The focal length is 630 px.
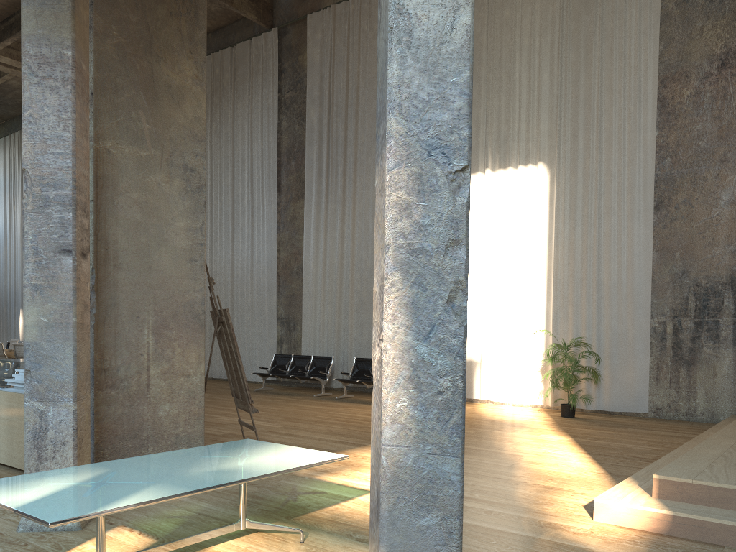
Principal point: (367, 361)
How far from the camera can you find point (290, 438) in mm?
7836

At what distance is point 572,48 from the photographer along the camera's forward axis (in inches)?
431

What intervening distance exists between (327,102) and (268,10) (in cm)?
331

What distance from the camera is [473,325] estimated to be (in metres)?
12.2

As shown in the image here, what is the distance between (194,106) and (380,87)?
12.3 feet

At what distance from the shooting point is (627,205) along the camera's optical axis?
34.3 ft

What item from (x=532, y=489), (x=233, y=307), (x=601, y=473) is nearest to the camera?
(x=532, y=489)

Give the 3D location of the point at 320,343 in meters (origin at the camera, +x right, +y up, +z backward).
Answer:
(-1.09, 0.42, -14.56)

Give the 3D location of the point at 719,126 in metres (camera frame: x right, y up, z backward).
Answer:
(5.42, 3.63, -9.75)

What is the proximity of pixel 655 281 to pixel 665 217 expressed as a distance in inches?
40.7

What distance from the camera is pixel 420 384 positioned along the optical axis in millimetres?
2392

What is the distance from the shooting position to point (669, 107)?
33.4 feet

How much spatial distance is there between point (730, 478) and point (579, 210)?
740 cm

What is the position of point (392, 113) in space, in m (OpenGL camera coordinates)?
(0.09, 0.92, -2.34)

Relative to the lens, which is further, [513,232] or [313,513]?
[513,232]

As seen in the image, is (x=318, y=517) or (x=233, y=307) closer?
(x=318, y=517)

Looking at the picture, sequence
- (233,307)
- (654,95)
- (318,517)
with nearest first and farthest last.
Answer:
(318,517) → (654,95) → (233,307)

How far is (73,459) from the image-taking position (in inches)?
163

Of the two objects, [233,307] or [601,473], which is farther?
[233,307]

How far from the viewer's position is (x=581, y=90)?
35.6ft

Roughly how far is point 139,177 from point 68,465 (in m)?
2.49

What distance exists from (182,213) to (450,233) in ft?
12.7

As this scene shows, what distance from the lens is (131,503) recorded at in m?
2.79
